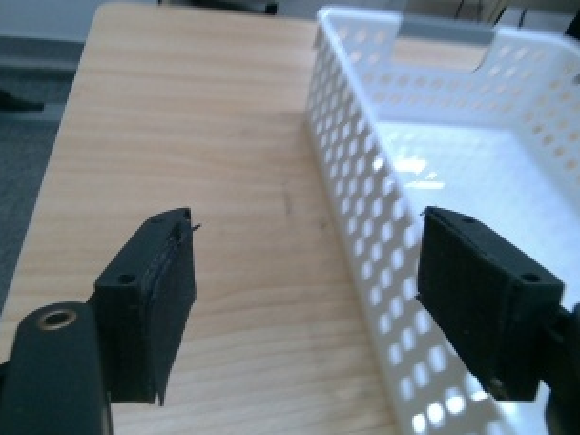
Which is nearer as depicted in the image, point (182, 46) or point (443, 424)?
point (443, 424)

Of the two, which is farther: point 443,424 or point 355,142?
point 355,142

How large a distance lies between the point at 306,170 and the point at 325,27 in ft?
0.305

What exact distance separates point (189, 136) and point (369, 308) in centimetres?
17.1

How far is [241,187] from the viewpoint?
268 mm

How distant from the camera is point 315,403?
0.188m

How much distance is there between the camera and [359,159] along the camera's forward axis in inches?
8.60

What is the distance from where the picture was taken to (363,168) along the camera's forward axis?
0.699 feet

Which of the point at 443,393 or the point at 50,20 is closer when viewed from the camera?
the point at 443,393

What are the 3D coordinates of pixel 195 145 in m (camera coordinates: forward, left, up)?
(0.286, 0.066, 0.050)

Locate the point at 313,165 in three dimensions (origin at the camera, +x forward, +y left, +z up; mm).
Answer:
(295, -16, 37)

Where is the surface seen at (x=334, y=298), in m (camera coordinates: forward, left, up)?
(0.226, -0.024, -0.044)

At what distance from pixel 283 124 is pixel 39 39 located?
121.8cm

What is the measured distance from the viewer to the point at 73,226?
22.3cm

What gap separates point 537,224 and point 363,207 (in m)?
0.171

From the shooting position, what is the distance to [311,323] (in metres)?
0.214

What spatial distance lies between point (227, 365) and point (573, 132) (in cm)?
30.0

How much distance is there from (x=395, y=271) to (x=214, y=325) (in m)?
0.090

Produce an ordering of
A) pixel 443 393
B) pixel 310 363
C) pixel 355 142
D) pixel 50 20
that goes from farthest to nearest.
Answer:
pixel 50 20
pixel 355 142
pixel 310 363
pixel 443 393

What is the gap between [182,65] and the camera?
0.352 metres

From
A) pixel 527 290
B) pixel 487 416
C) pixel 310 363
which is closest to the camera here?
pixel 527 290

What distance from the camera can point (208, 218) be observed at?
0.805ft

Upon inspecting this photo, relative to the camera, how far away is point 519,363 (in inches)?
2.98
